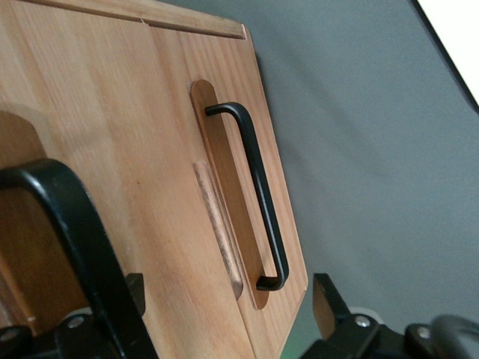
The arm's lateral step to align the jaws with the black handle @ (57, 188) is 45 millimeters left.
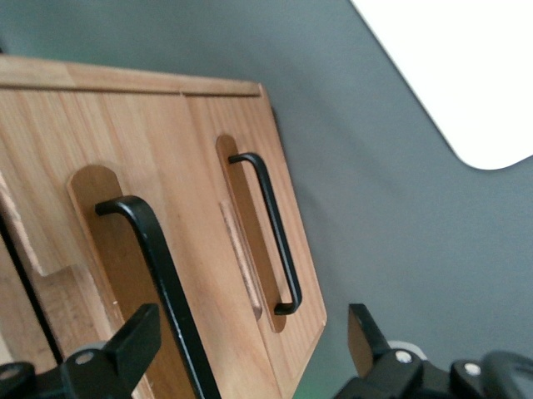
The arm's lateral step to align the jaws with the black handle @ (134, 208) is 58 millimeters left.
